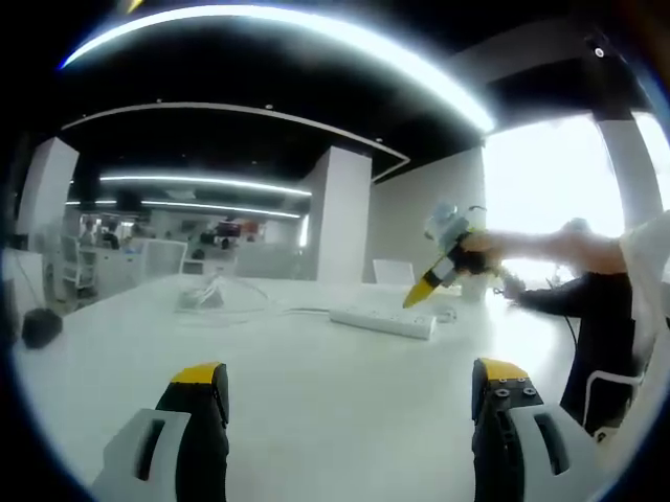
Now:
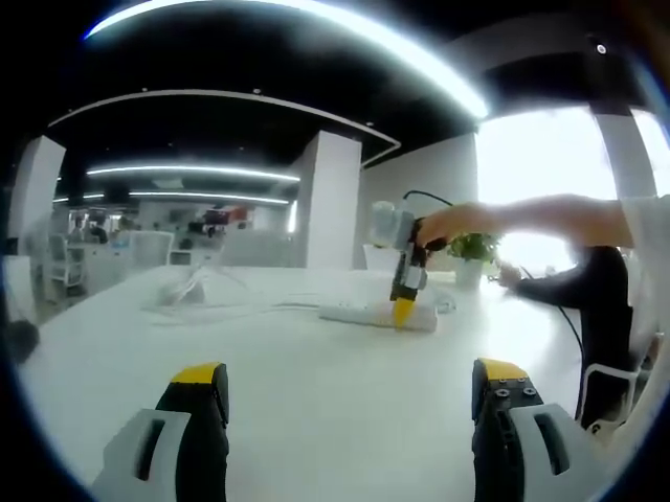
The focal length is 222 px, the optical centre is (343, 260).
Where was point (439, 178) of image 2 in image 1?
[447, 193]
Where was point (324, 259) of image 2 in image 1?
[334, 273]
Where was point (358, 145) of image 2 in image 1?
[368, 161]
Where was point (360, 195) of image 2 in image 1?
[371, 210]
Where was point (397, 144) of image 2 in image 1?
[406, 160]
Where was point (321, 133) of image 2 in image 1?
[332, 149]
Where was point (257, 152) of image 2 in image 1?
[268, 166]
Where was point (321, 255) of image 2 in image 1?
[332, 269]
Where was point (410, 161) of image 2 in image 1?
[419, 177]
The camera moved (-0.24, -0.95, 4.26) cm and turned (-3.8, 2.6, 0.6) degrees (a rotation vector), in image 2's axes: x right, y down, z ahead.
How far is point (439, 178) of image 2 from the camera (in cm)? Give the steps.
Same point in image 1: (447, 193)
Lens distortion: too large to triangulate
Estimated depth ≈ 226.9 cm
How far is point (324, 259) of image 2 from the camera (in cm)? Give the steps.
Same point in image 1: (334, 273)
Lens distortion: small
With the camera's turn undone = (334, 273) rotated by (3.8, -2.6, -0.6) degrees = (324, 258)
Disparity in y = 258 - 259 = -1 px, too small to triangulate
Estimated depth ≈ 298.9 cm
